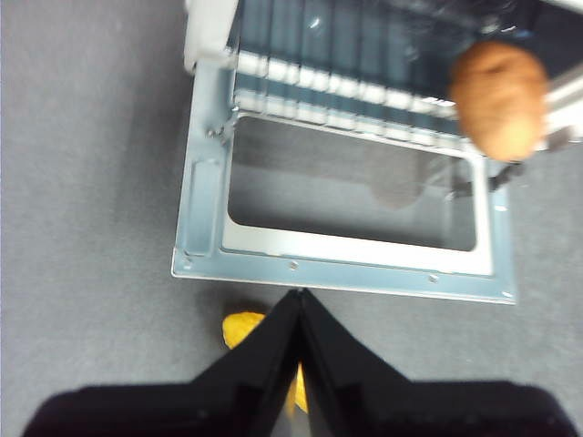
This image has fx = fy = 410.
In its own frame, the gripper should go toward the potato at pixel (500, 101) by 5.4 inches right and 1.8 inches up.
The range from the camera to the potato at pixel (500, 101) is 11.1 inches.
